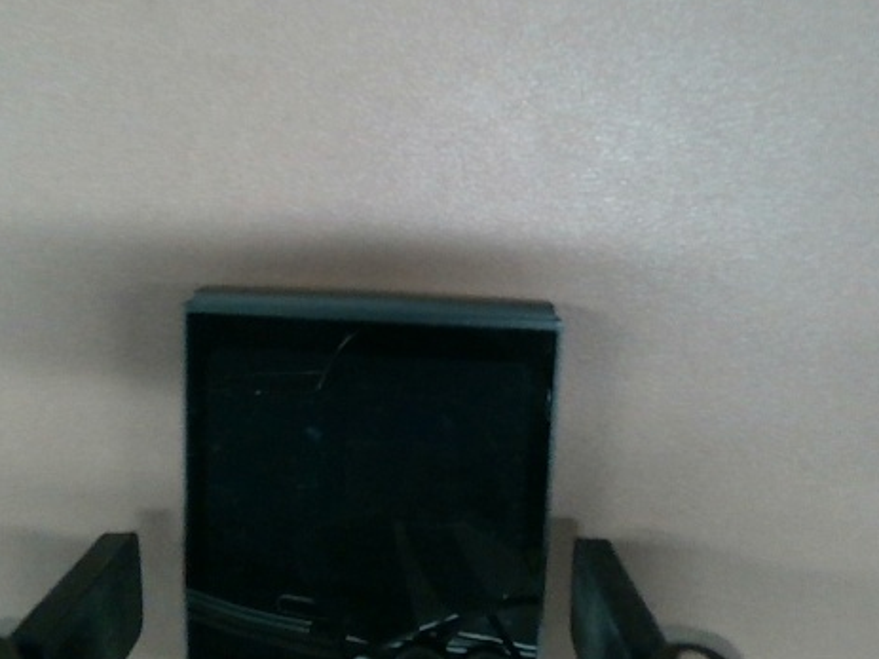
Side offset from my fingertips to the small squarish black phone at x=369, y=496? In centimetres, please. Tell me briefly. From here, 0.3 cm right.
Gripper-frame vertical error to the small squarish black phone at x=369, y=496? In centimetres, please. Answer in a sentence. Offset is 2.3 cm up.
